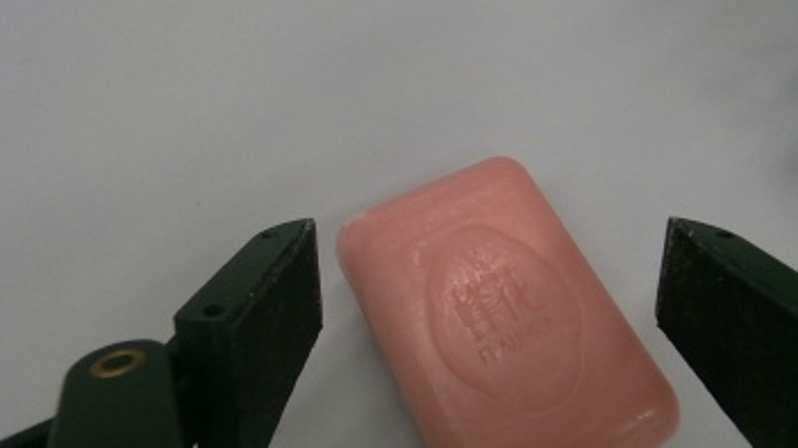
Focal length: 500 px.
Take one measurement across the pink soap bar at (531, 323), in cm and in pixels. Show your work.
True size ≈ 5.1 cm
Endpoints: (398, 386), (604, 290)
Size in pixels = √((604 − 398)² + (386 − 290)²) = 227 px
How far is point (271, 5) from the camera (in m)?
0.183
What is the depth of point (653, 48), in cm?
18.1
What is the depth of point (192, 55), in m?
0.172
